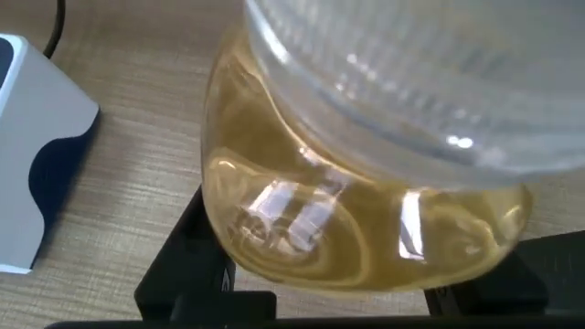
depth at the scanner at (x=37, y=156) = 0.150 m.
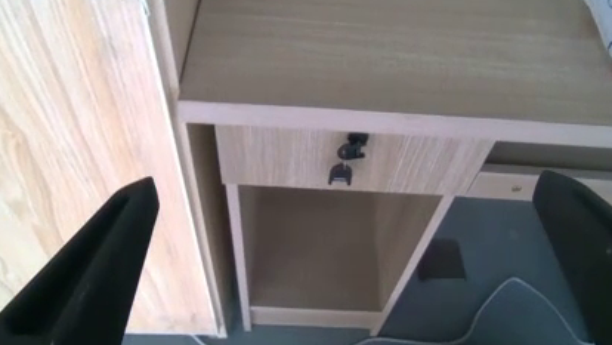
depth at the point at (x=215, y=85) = 0.439 m.
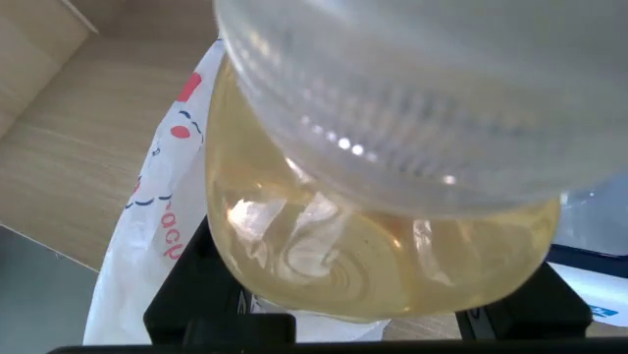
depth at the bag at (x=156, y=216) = 0.174 m.
